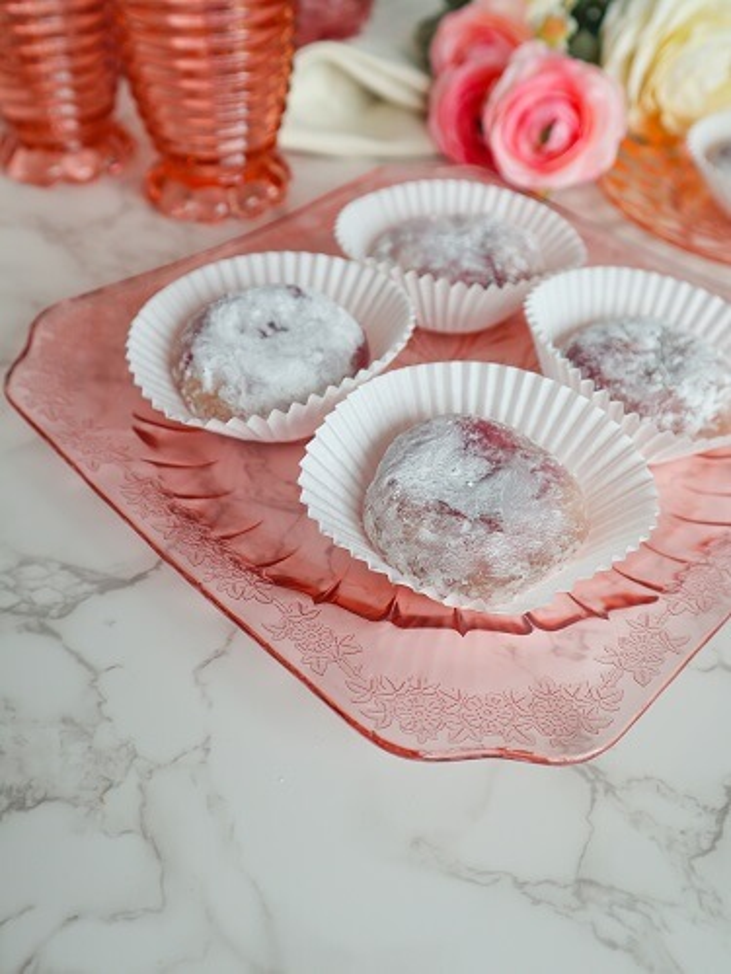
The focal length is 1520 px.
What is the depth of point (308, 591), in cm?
32.3
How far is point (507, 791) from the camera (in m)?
0.299
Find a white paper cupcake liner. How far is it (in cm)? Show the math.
Location: (498, 402)
Edges: (314, 441), (654, 487)
Size in pixels = √((654 - 314)² + (487 - 441)²) = 343 px
Actual size ≈ 7.7 cm
Depth = focal length × actual size / size in pixels = 1520 × 7.7 / 343 = 34.1 cm
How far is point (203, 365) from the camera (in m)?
0.355
